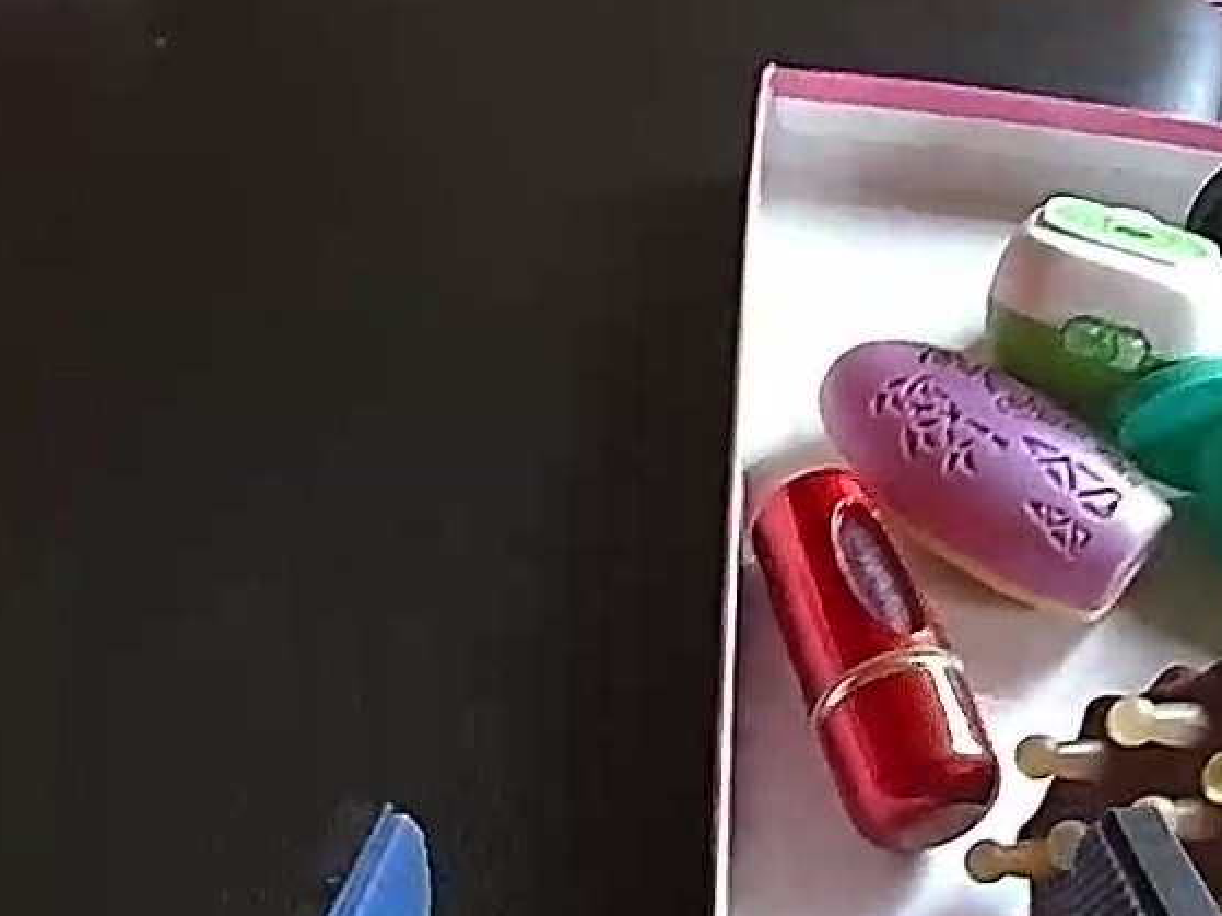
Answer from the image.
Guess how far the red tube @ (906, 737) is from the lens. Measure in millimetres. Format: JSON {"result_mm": 210}
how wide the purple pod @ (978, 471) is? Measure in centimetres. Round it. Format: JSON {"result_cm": 4}
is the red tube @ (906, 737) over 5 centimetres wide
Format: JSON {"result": false}
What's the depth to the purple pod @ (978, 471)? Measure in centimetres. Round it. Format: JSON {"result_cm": 25}
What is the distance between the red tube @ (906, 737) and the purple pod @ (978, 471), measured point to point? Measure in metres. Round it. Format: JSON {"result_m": 0.06}
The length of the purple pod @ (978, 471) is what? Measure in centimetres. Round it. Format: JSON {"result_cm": 7}
